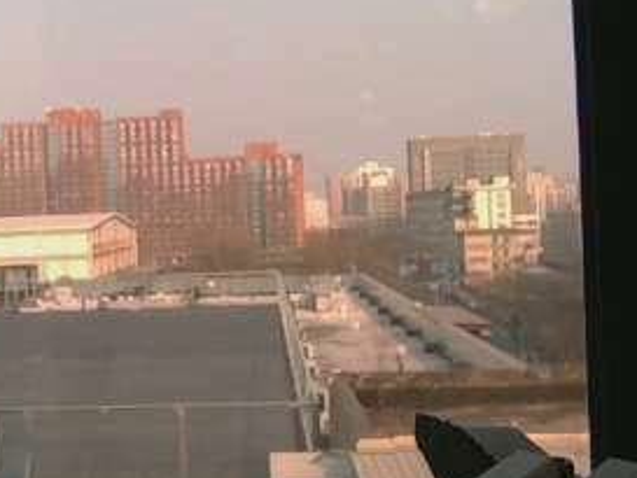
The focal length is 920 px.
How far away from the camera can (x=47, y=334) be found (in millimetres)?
1369

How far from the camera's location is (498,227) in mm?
1426

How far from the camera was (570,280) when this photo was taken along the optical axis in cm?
143.9

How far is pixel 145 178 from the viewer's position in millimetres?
1364

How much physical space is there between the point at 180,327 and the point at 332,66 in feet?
1.481

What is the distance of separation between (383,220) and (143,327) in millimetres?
395

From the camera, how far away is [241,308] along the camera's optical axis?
1398mm

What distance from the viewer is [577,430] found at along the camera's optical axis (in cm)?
144.5

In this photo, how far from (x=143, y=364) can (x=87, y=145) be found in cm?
34.4

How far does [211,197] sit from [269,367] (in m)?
0.273

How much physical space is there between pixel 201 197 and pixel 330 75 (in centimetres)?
26.1

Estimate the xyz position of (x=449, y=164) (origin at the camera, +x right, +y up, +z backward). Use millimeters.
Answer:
(187, 111, -1413)

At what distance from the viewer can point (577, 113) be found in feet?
4.665

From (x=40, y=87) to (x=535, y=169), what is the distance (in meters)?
0.741

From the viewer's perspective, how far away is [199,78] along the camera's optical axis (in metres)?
1.360

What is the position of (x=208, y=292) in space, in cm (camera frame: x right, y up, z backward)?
(-16.8, -8.1, -139.1)

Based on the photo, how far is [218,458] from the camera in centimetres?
141.3

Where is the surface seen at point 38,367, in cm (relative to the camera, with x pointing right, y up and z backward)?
(-42.9, -19.8, -137.2)
